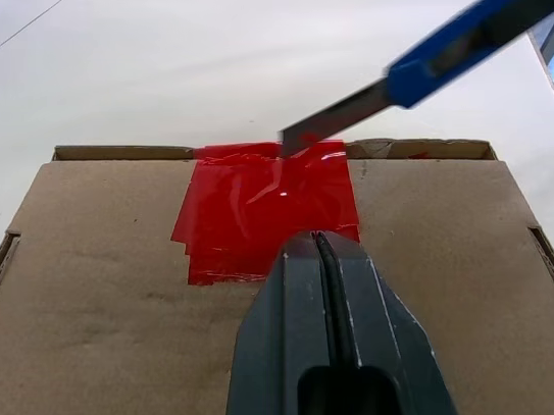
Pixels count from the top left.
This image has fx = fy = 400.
Tell me which of the red tape seen at (267, 215) and pixel (515, 329) sits nearer to the lens. Use a full sentence.
The nearer to the camera, of the red tape seen at (267, 215) and pixel (515, 329), is pixel (515, 329).

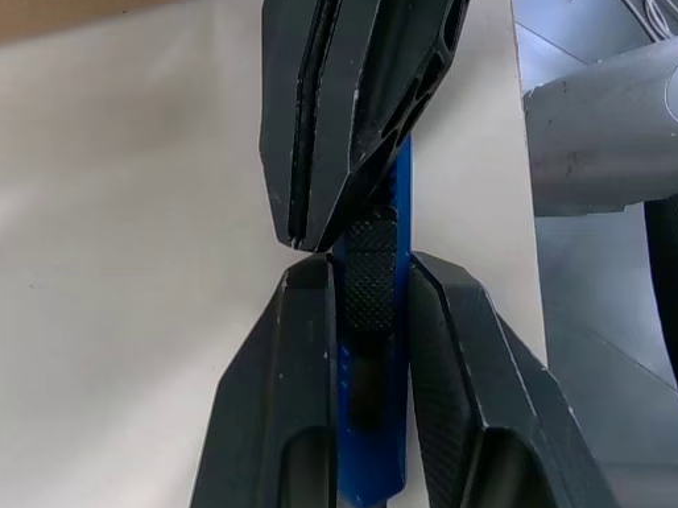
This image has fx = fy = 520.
Tell me which of pixel (157, 106) and the blue cutter seen at (377, 355) sits nearer to the lens. Use a full sentence.
The nearer to the camera, of pixel (157, 106) and the blue cutter seen at (377, 355), is the blue cutter seen at (377, 355).

